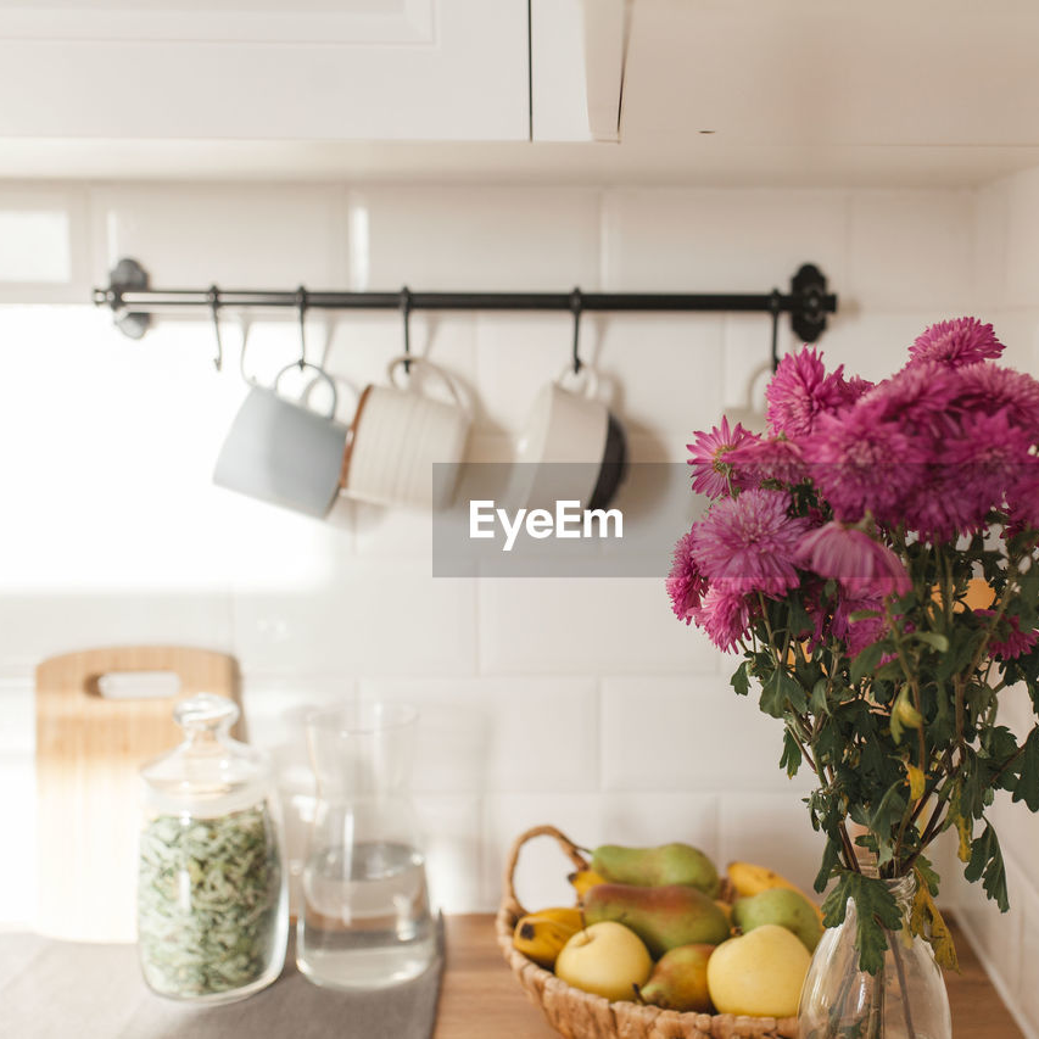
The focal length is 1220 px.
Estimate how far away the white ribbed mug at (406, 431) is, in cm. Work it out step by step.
Opposite edges: (424, 358), (387, 506)
Actual size ≈ 13.4 cm
Size in pixels = √((424 - 387)² + (506 - 358)²) = 153 px
Depth = focal length × actual size / size in pixels = 1220 × 13.4 / 153 = 106.8 cm
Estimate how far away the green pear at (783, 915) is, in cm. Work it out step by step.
Opposite edges: (734, 902), (823, 927)
Actual size ≈ 7.5 cm
Size in pixels = √((823 - 734)² + (927 - 902)²) = 92 px
Depth = focal length × actual size / size in pixels = 1220 × 7.5 / 92 = 99.5 cm
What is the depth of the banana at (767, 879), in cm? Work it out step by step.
Opposite edges: (728, 885), (803, 891)
Actual size ≈ 6.7 cm
Size in pixels = √((803 - 728)² + (891 - 885)²) = 75 px
Depth = focal length × actual size / size in pixels = 1220 × 6.7 / 75 = 109.0 cm
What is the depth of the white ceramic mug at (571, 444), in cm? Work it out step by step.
Opposite edges: (584, 365), (584, 507)
Actual size ≈ 12.4 cm
Size in pixels = 507 - 365 = 142 px
Depth = focal length × actual size / size in pixels = 1220 × 12.4 / 142 = 106.5 cm
